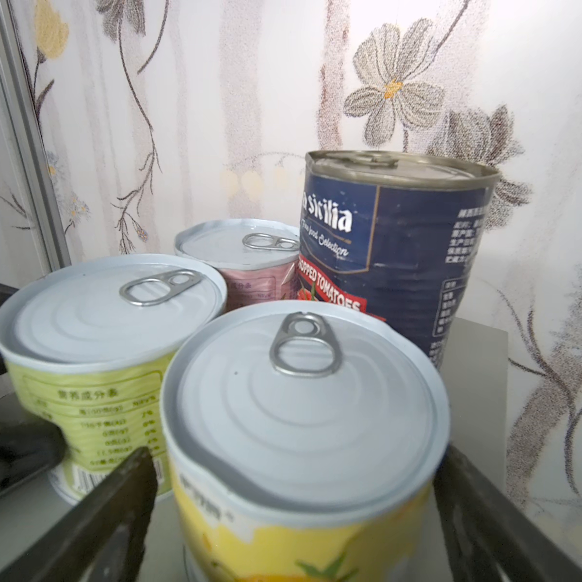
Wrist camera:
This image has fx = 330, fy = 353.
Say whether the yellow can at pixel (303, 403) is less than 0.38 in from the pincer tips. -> No
